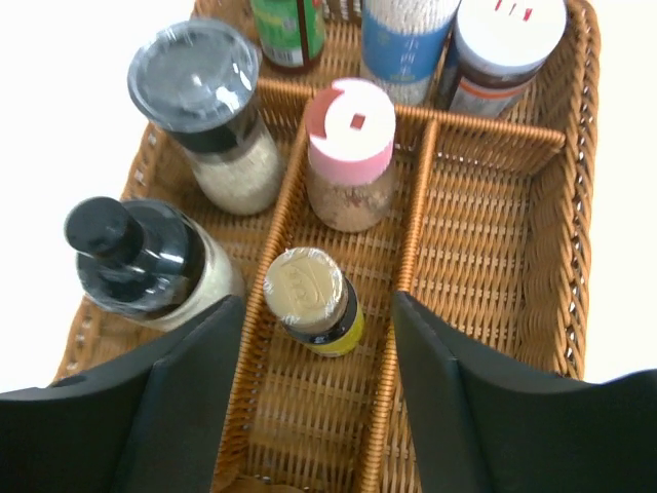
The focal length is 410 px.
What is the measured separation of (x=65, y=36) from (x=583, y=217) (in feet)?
1.50

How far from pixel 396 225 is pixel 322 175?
3.74 inches

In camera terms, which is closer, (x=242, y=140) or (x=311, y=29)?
(x=242, y=140)

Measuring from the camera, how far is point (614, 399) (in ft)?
0.11

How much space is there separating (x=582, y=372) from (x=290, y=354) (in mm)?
179

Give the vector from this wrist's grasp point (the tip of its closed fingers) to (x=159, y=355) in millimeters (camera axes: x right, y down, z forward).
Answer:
(-33, 4, -61)

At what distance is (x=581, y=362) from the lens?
223 millimetres

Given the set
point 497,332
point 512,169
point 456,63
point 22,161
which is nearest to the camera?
point 456,63

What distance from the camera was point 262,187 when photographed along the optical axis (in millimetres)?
276

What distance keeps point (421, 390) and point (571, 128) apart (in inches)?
9.52

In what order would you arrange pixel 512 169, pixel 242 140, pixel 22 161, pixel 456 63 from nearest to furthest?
pixel 242 140, pixel 456 63, pixel 512 169, pixel 22 161

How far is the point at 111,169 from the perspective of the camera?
0.33m

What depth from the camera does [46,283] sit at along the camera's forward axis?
0.31 m

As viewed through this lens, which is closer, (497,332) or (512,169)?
(497,332)

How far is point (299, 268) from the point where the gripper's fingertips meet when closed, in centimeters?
1.4

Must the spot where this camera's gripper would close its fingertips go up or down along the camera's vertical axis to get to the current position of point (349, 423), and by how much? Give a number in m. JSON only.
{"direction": "down", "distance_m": 0.096}

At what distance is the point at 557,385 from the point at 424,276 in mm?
230

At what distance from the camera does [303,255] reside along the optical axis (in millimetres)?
153

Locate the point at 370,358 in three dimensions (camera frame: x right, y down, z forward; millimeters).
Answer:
(27, 75, 277)

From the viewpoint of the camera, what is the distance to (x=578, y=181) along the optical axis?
253mm

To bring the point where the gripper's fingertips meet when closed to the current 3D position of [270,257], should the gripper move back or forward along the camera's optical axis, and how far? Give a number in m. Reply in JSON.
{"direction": "forward", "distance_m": 0.098}

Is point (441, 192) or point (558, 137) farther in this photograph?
point (441, 192)

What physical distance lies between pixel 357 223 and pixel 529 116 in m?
0.17

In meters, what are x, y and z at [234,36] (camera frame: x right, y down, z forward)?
(-0.047, -0.104, 0.196)

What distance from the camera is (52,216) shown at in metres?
0.32

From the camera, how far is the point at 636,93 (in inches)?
13.18

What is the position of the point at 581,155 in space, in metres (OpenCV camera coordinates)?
(0.162, -0.061, 0.257)
